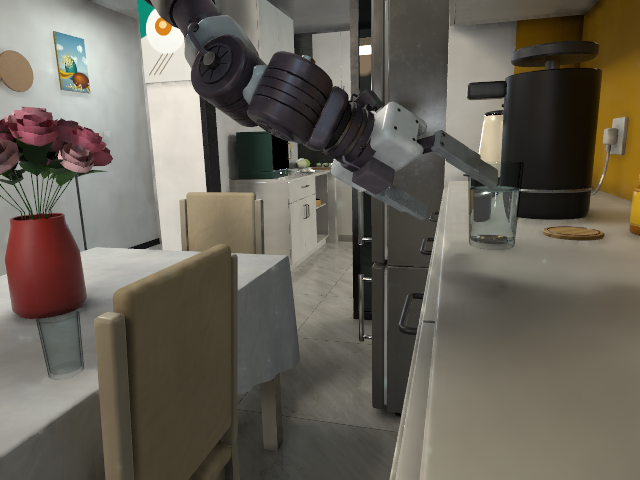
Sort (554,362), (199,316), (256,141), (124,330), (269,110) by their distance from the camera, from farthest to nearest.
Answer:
(256,141), (199,316), (124,330), (269,110), (554,362)

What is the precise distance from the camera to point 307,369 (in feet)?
7.937

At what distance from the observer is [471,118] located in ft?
5.157

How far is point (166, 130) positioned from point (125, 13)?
8.475 ft

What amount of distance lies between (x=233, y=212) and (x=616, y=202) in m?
1.459

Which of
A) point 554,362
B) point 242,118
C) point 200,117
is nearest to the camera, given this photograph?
point 554,362

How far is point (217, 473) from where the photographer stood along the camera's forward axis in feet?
3.399

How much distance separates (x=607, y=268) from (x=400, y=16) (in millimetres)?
1397

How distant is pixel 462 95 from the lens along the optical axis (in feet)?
5.133

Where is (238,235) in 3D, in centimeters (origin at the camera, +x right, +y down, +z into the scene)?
(-36.2, -2.0, 204.2)

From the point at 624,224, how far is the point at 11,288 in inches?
51.38

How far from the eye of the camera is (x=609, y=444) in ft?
0.706

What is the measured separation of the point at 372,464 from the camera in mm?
1693

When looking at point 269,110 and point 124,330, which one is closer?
point 269,110

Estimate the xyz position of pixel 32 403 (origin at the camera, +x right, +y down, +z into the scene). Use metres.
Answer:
(-0.467, 0.266, 0.748)

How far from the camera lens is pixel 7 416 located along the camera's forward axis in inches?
28.06

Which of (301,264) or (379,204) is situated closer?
(379,204)

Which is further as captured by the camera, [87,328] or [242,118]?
[87,328]

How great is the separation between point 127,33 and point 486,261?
552.4cm

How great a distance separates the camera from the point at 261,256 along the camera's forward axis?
66.69 inches

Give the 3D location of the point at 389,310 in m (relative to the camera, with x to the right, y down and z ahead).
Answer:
(0.282, 0.286, 1.864)

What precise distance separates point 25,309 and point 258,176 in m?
3.123

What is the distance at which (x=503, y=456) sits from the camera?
209 mm
